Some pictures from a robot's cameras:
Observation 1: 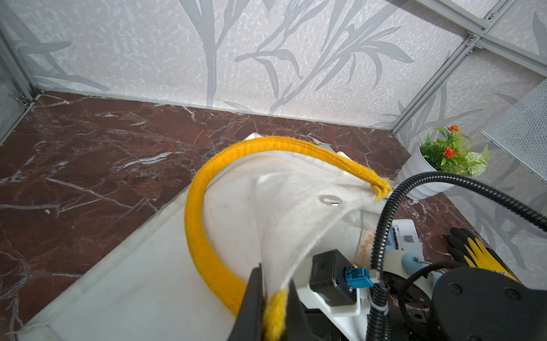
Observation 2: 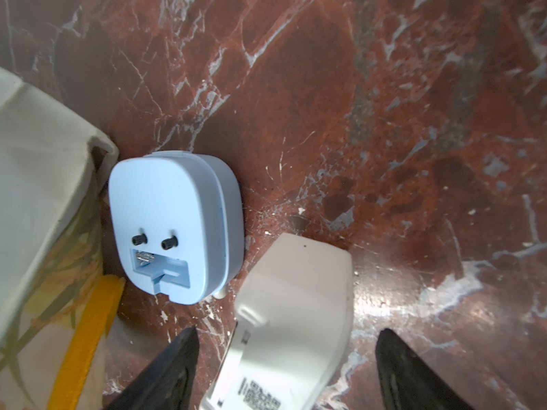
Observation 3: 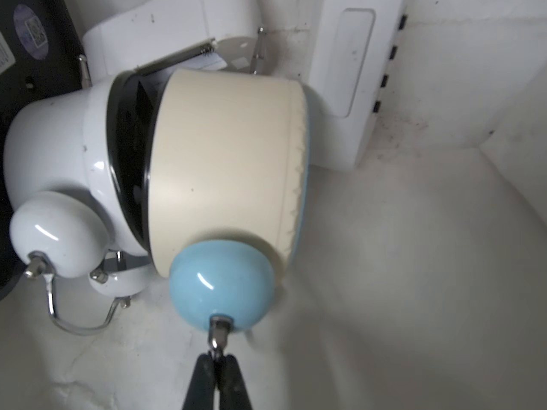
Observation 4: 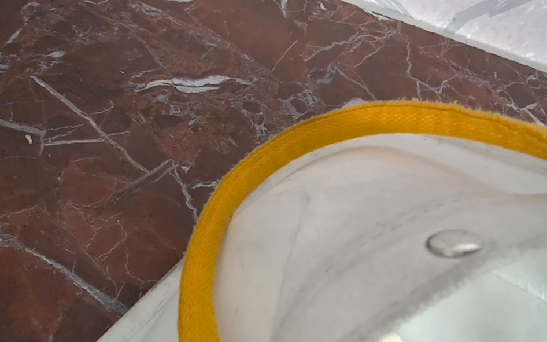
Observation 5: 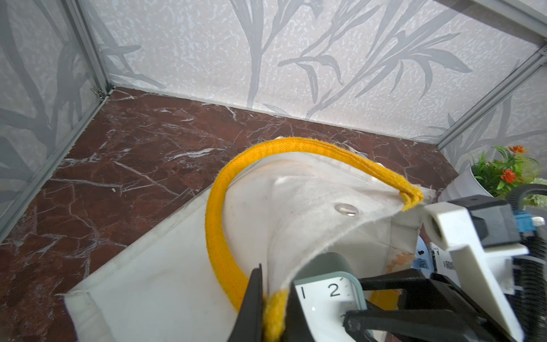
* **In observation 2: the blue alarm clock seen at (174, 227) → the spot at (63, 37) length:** 23.0 centimetres
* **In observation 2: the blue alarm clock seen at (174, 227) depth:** 14.1 centimetres
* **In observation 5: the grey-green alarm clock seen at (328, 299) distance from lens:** 15.9 centimetres
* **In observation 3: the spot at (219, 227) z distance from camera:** 9.6 centimetres
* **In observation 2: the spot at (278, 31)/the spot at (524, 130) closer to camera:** the spot at (524, 130)
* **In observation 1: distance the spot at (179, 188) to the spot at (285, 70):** 43.2 centimetres
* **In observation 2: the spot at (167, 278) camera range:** 16.1 centimetres
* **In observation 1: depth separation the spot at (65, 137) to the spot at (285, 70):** 20.8 centimetres
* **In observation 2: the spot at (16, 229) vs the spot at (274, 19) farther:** the spot at (16, 229)
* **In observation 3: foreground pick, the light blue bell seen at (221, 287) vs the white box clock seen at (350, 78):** the light blue bell
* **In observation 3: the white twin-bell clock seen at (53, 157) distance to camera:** 9.4 centimetres
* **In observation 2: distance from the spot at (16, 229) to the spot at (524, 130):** 27.4 centimetres
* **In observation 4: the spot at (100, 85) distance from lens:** 37.9 centimetres
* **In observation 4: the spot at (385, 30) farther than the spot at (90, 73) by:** 13.6 centimetres
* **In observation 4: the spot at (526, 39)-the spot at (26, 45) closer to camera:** the spot at (26, 45)
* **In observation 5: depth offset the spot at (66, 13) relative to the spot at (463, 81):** -24.3 centimetres
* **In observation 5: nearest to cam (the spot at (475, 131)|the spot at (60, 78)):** the spot at (60, 78)
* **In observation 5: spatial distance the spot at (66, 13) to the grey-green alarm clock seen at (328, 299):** 64.6 centimetres
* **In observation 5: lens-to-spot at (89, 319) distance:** 23.1 centimetres
